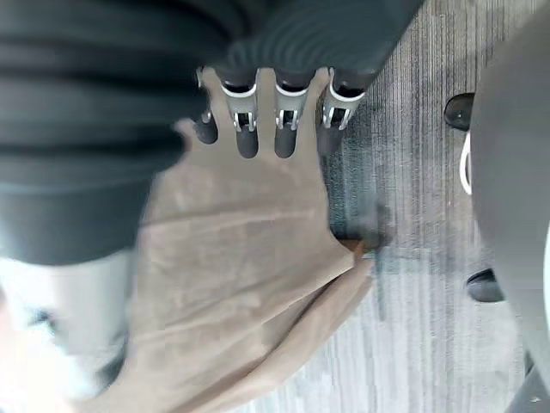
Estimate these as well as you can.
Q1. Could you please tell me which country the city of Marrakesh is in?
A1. Marrakesh is in Morocco.

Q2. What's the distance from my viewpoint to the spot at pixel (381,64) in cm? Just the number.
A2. 7.6

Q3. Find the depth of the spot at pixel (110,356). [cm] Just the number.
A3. 14.9

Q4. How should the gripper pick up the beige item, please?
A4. Gently pinch a raised fold and lift it slowly so that it doesn't snag or slip.

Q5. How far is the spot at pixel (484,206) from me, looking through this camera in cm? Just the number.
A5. 11.4

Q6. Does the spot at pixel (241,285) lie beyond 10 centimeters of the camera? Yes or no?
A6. Yes.

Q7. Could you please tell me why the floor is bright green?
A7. It isn't green; it's streaky grey.

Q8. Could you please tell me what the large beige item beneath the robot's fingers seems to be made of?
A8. Soft, thin fabric

